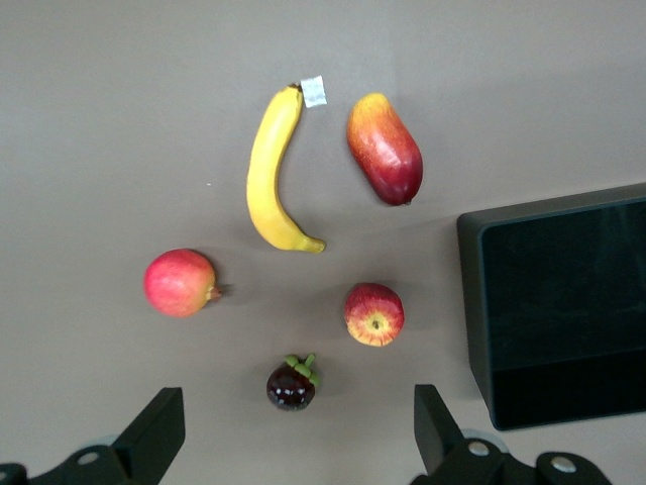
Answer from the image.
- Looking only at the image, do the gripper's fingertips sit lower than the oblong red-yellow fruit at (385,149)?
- Yes.
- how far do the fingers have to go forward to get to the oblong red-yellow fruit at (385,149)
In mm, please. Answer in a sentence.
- The gripper's remaining advance to be level with the oblong red-yellow fruit at (385,149) is 247 mm.
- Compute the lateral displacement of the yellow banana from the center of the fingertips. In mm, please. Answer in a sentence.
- The lateral move that lines the hand up with the yellow banana is 50 mm to the left.
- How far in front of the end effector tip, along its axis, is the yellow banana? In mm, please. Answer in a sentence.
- The yellow banana lies ahead of the gripper tips, along the gripper axis, by 284 mm.
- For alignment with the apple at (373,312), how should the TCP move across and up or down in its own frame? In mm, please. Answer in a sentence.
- The in-plane displacement from the gripper axis to the apple at (373,312) amounts to 63 mm to the right and 35 mm down.
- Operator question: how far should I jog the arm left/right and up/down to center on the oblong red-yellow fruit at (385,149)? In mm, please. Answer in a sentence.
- Getting the TCP in line with the oblong red-yellow fruit at (385,149) takes 70 mm to the right and 141 mm up.
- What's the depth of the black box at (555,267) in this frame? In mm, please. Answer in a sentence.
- The image puts the black box at a depth of 485 mm.
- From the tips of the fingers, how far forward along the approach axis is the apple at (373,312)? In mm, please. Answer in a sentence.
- The forward offset of the apple at (373,312) from the gripper's fingertips along the approach axis is 272 mm.
